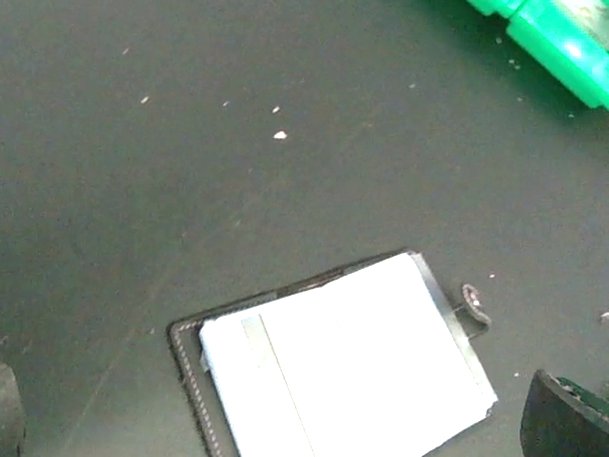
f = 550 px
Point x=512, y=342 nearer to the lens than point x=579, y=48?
yes

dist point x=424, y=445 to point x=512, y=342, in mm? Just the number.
99

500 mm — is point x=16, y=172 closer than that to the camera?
yes

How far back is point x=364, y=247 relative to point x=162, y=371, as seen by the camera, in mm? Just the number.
75

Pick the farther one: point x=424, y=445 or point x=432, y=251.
point x=432, y=251

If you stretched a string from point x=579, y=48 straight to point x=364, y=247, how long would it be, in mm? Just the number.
258

